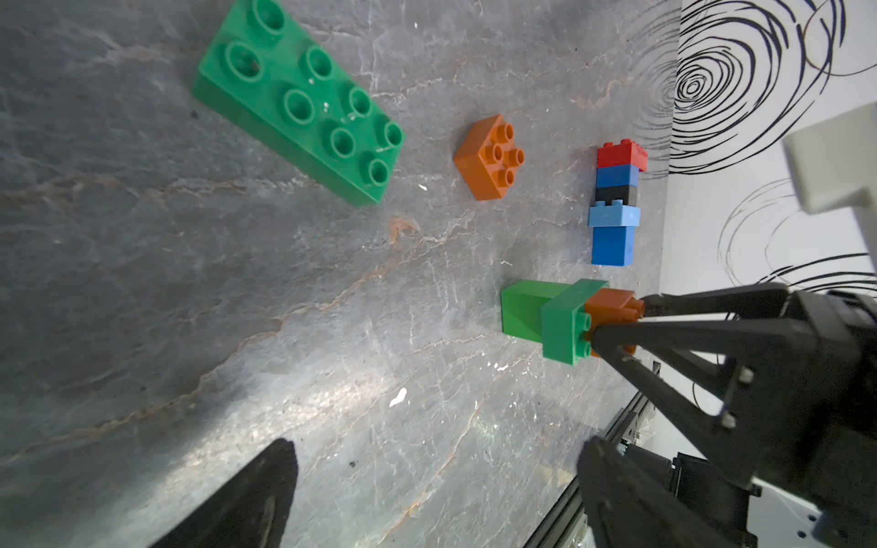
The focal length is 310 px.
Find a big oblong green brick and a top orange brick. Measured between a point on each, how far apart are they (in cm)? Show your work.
Big oblong green brick: at (269, 78), depth ~ 9.2 cm
Top orange brick: at (488, 158), depth ~ 16.5 cm
Offset across the image ~ 7.8 cm
Depth offset = 16.5 - 9.2 = 7.3 cm
Distance = sqrt(offset across the image**2 + depth offset**2) = sqrt(7.8**2 + 7.3**2) = 10.7 cm
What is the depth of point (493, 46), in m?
0.192
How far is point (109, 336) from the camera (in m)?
0.086
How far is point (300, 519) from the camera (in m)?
0.130
